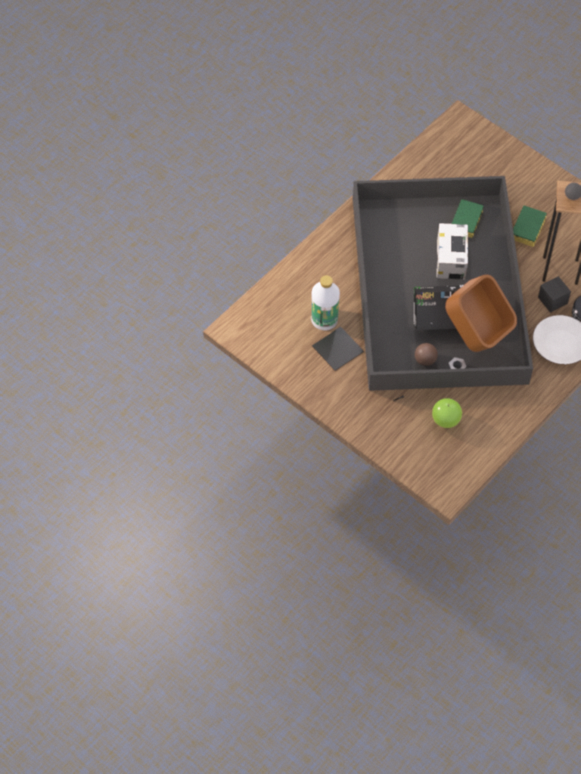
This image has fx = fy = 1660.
The depth of the ball near (573, 191) is 4.0 m.
The distance between the camera and the sponge near (468, 215) comes out to 4.3 m.
